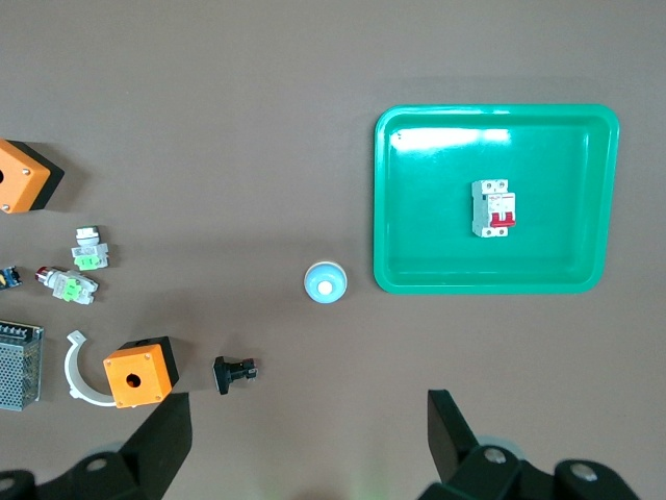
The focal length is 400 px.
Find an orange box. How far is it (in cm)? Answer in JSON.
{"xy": [23, 177], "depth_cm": 52.4}
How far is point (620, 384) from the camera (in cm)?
63.8
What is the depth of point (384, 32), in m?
0.546
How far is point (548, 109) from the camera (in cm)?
53.8
